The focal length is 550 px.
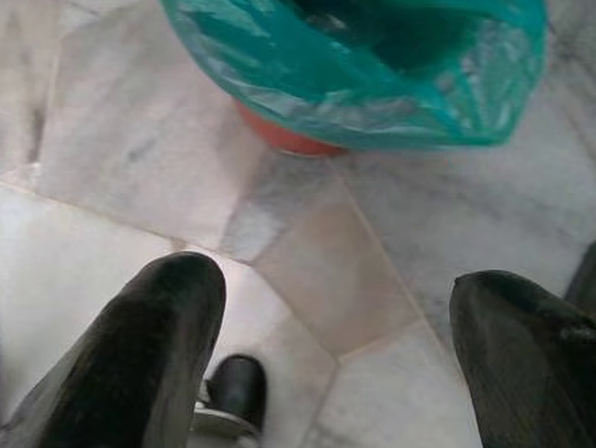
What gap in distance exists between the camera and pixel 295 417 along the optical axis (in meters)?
0.627

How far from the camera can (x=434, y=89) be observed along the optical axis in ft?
1.296

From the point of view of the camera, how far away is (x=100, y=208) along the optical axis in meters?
0.646

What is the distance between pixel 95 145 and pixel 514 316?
0.650 m

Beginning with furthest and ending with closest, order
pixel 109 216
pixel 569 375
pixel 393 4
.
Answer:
pixel 109 216 > pixel 393 4 > pixel 569 375

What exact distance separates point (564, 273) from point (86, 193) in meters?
0.593

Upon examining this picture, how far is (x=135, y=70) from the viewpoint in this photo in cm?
67.0

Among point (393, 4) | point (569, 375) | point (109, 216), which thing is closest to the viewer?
point (569, 375)

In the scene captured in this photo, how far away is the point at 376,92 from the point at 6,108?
483mm

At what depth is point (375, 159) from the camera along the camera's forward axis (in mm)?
672

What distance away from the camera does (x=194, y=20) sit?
1.285 ft

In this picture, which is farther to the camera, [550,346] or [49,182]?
[49,182]

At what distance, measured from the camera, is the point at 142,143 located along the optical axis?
2.162 ft

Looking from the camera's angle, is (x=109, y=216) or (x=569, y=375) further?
(x=109, y=216)

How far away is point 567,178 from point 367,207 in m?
0.259

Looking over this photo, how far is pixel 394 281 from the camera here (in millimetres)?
654

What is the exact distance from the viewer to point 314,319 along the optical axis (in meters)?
0.643

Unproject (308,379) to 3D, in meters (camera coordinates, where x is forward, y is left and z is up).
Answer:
(0.634, -0.010, -0.185)

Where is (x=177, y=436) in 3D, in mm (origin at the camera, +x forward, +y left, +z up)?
(71, 16, -29)

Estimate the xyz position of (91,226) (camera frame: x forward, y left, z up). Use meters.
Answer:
(0.642, 0.249, -0.003)

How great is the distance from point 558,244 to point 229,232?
40.9cm

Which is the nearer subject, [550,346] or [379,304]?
[550,346]

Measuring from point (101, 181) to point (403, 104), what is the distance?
1.334ft
